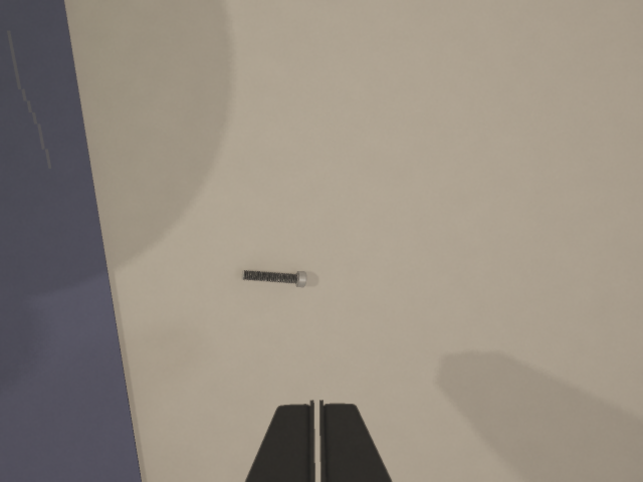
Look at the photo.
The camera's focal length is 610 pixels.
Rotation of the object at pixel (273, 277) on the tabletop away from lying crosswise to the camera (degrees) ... 10
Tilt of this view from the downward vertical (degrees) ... 23
